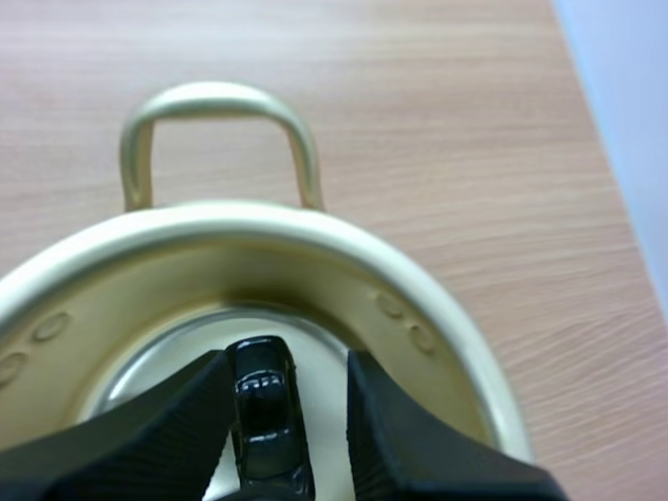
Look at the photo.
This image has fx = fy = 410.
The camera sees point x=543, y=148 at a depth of 23.2 centimeters.
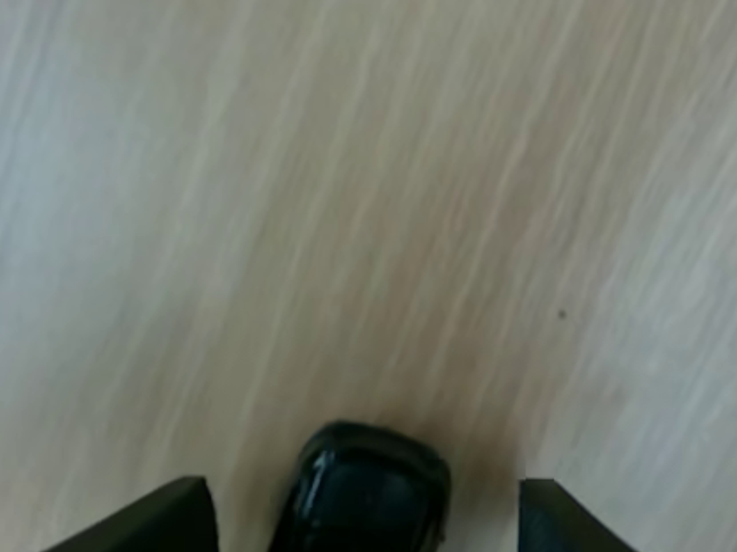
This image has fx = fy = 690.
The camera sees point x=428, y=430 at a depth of 12.9 centimeters.
